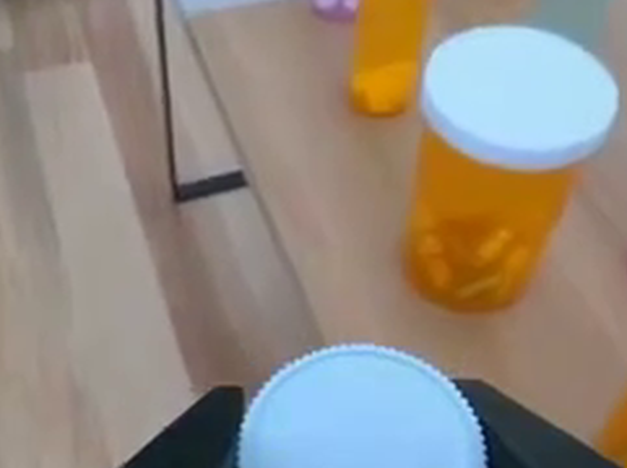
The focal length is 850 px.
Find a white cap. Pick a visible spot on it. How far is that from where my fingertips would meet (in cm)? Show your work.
Where the fingertips would meet: pixel (342, 423), depth ≈ 10.9 cm
White cap: pixel (519, 89), depth ≈ 19.6 cm
Ahead = object depth − fingertip depth = 19.6 − 10.9 = 8.7 cm
Right of the fingertips ≈ 4.9 cm
Down from the fingertips ≈ -6.3 cm
Straight-line distance = √(ahead² + right² + down²) = √(8.7² + 4.9² + (-6.3)²) = 11.8 cm
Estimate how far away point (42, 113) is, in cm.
50.6
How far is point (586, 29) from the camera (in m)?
0.273
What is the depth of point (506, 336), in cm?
23.0
